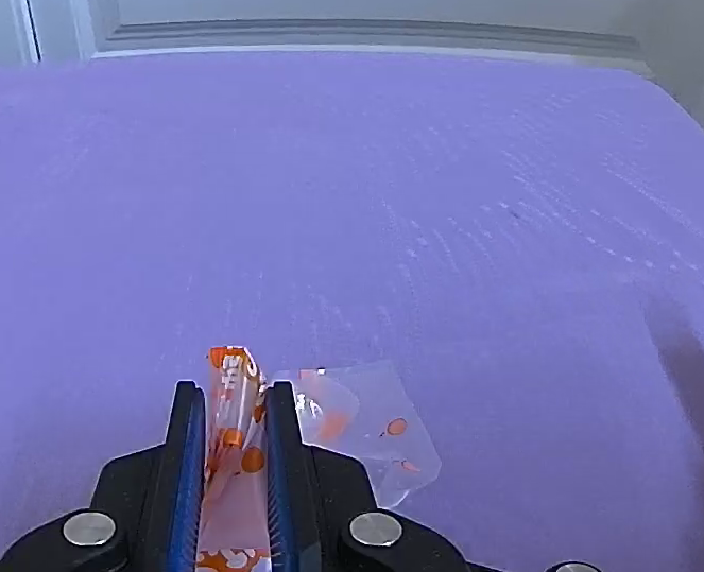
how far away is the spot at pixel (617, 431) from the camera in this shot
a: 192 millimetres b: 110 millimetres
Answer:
a: 192 millimetres
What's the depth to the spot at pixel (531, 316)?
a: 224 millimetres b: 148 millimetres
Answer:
a: 224 millimetres
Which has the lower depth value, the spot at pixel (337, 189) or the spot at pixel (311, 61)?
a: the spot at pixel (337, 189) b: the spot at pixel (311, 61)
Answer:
a: the spot at pixel (337, 189)
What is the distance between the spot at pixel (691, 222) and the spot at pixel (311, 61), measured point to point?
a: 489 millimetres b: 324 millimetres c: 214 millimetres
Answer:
c: 214 millimetres
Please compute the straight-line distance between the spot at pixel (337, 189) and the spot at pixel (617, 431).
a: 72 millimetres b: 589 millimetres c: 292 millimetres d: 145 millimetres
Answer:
d: 145 millimetres
